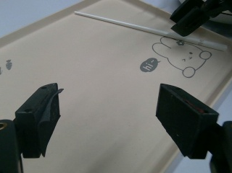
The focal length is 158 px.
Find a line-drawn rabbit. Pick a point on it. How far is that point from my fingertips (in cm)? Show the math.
Where the fingertips would meet: at (106, 96), depth ≈ 11.4 cm
Line-drawn rabbit: at (181, 55), depth ≈ 27.7 cm
Forward = object depth − fingertip depth = 27.7 − 11.4 = 16.3 cm
Right of the fingertips ≈ 14.6 cm
Down from the fingertips ≈ -6.3 cm
Straight-line distance = √(forward² + right² + down²) = √(16.3² + 14.6² + (-6.3)²) = 22.8 cm
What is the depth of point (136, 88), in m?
0.239
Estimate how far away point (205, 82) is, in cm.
24.5
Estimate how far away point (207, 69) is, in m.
0.259
